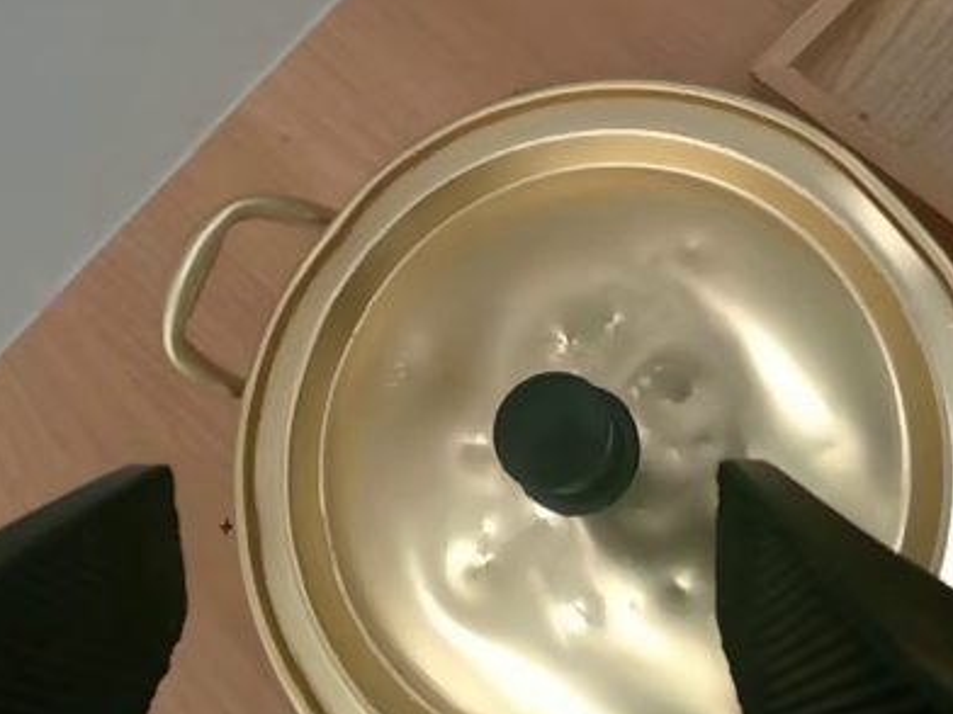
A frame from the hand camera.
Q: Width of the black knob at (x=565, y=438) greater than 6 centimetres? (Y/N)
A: N
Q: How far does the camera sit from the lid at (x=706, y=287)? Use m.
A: 0.21 metres
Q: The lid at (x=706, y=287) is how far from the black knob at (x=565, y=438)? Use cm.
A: 5 centimetres
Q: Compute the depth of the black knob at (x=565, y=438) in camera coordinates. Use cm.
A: 18 centimetres
